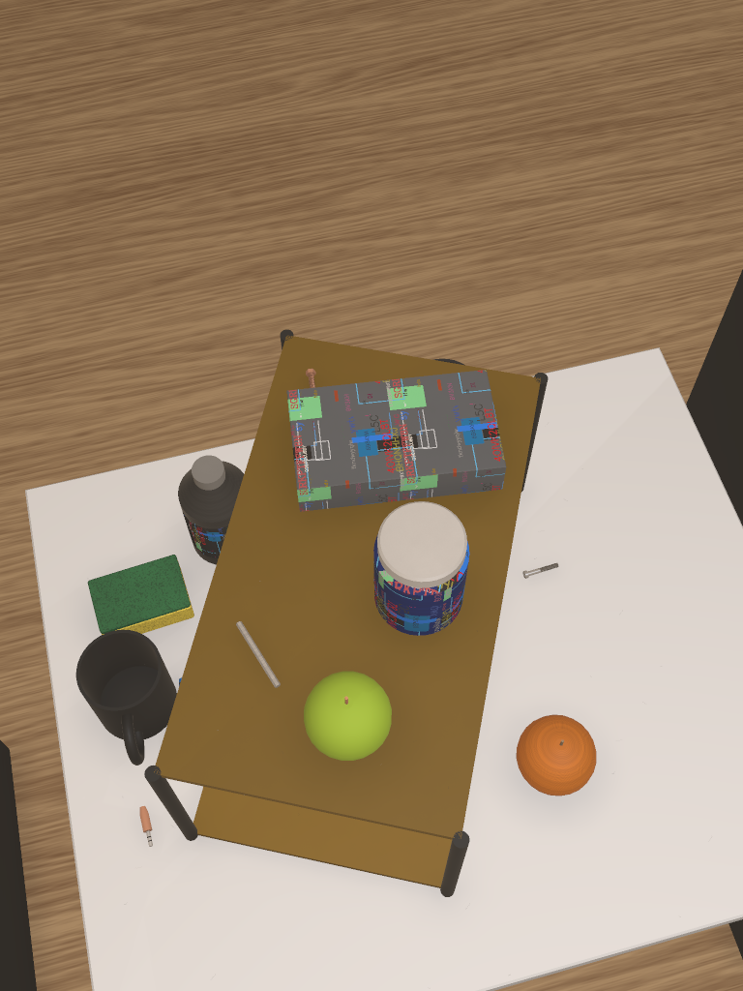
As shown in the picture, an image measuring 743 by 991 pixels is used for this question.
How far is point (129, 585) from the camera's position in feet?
3.71

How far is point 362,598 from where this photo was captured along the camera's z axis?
93.7 centimetres

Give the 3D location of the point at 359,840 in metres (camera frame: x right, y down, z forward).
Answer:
(-0.011, 0.308, 1.038)

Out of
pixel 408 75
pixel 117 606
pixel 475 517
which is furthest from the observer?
pixel 408 75

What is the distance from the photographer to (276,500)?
981 mm

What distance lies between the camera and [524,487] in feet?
3.99

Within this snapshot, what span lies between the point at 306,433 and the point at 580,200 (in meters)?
1.65

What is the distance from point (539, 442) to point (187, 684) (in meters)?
0.51

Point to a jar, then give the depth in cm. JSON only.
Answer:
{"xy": [420, 568], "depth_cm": 83.5}

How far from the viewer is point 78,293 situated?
233.0 centimetres

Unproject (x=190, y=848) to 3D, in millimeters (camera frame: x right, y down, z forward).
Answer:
(-163, 316, 1042)

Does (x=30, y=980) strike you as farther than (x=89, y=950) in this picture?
Yes

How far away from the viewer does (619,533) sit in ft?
3.90

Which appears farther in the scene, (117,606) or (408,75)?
(408,75)

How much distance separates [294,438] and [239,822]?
0.35 metres

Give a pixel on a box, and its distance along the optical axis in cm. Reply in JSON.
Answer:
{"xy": [395, 440], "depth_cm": 96.3}

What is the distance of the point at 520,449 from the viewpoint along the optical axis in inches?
39.50

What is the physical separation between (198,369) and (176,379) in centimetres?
4.8

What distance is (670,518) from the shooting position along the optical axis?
1198 mm
